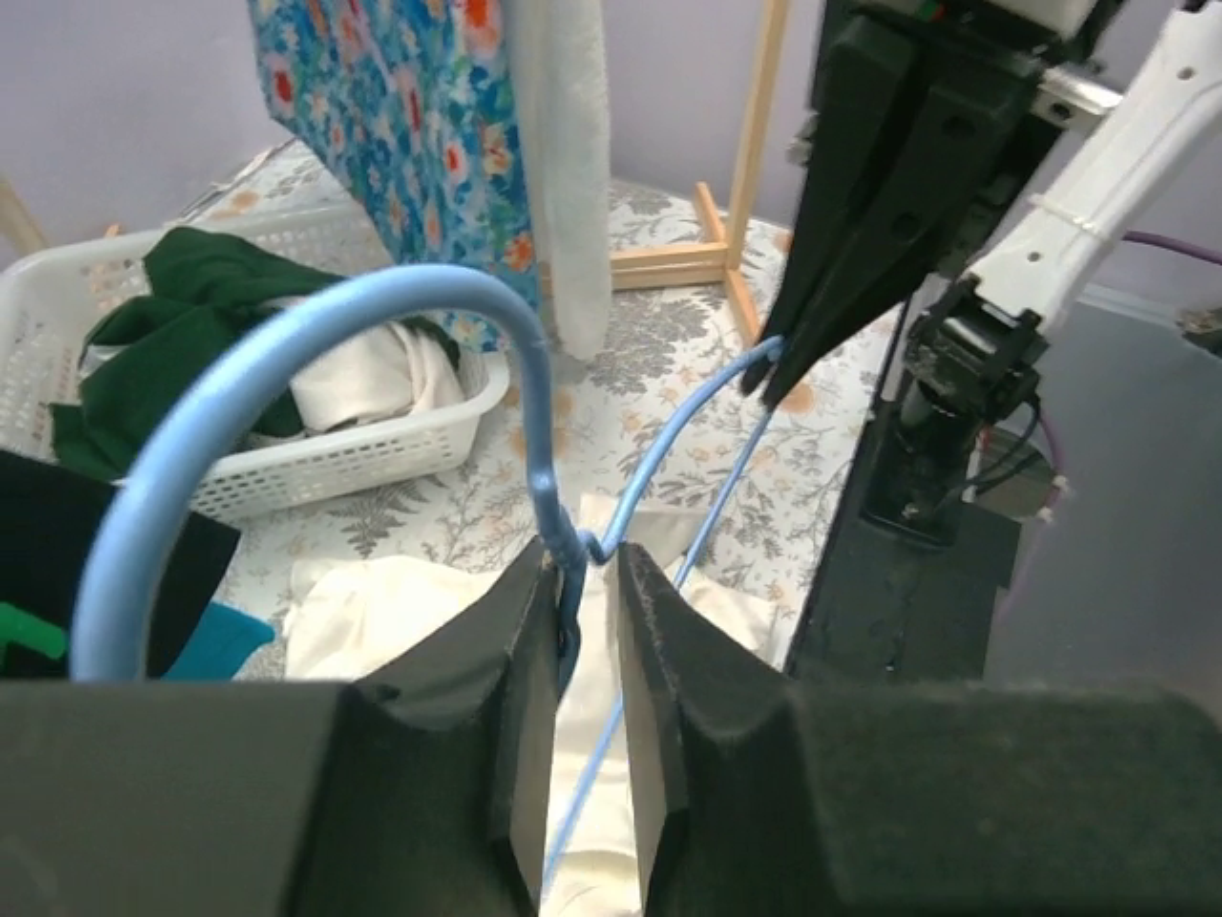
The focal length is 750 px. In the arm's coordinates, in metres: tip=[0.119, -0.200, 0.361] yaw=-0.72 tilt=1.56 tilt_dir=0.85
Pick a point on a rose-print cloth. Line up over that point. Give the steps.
Rose-print cloth: at (392, 86)
Where the gripper would land: (570, 887)
Gap right in the image: about -0.127 m
Gap up in the image: about 0.403 m
Image right, in the arm's axes = (cos(yaw), sin(yaw)) = (cos(-0.72), sin(-0.72)) = (0.752, -0.659)
Image up, in the arm's axes = (-sin(yaw), cos(yaw)) = (0.659, 0.752)
Move = gap right * image right + gap up * image up = -0.127 * (0.752, -0.659) + 0.403 * (0.659, 0.752) = (0.170, 0.387) m
Target = tip + move = (0.119, -0.200) + (0.170, 0.387) = (0.289, 0.187) m
Length of the move = sqrt(0.170^2 + 0.387^2) = 0.423 m
Already lined up (within 0.02 m)? 0.423 >= 0.02, so no
